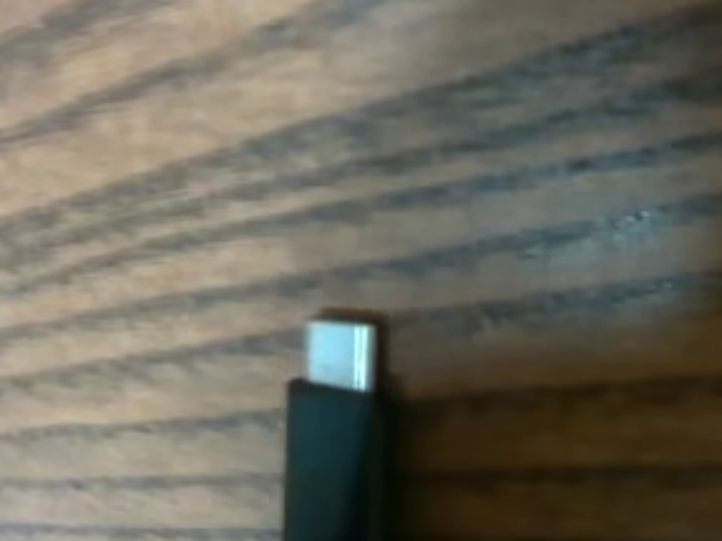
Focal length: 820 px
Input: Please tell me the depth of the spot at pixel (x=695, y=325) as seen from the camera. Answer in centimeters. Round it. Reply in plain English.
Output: About 7 centimetres.
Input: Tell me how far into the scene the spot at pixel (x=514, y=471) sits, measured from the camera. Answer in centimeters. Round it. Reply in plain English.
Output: That's 9 centimetres.
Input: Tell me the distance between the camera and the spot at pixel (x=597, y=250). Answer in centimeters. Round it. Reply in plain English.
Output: It's roughly 8 centimetres from the lens.
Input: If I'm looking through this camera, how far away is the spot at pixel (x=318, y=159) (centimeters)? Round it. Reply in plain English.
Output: 9 centimetres from the camera.
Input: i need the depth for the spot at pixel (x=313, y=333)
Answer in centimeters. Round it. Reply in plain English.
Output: The spot at pixel (x=313, y=333) sits about 9 centimetres away.
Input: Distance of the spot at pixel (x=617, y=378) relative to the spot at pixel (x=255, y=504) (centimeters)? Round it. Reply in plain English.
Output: 5 centimetres
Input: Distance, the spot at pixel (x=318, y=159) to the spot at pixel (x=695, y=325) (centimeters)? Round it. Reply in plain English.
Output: Roughly 4 centimetres.
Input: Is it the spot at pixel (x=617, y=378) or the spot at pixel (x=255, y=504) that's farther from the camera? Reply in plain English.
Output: That's the spot at pixel (x=255, y=504).
